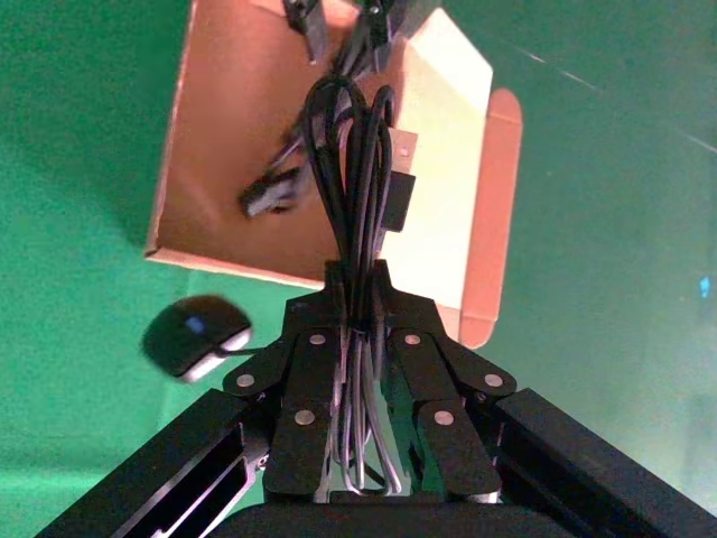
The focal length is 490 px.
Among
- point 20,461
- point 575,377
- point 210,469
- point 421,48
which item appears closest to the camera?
point 210,469

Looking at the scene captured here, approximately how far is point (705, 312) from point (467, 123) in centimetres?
62.5

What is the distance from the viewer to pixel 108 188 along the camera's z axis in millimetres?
355

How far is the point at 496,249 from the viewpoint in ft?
1.859

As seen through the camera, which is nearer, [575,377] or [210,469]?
[210,469]

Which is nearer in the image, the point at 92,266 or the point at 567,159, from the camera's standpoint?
the point at 92,266

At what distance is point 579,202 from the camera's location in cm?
67.3

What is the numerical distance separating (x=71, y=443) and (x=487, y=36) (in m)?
0.589

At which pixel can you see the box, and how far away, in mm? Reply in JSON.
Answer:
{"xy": [220, 146], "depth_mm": 402}

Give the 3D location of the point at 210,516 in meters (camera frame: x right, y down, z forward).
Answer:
(-0.028, 0.046, 0.088)

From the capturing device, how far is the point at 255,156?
0.419 meters

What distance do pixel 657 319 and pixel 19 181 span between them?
0.840 meters

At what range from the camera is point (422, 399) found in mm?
95

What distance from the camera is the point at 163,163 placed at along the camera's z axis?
363 mm

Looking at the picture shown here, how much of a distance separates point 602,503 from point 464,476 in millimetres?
24

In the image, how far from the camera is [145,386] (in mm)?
368

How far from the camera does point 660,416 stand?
0.775 meters

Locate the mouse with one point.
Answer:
(195, 335)

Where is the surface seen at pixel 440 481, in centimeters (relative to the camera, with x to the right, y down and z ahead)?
(1.3, 3.4, 7.8)
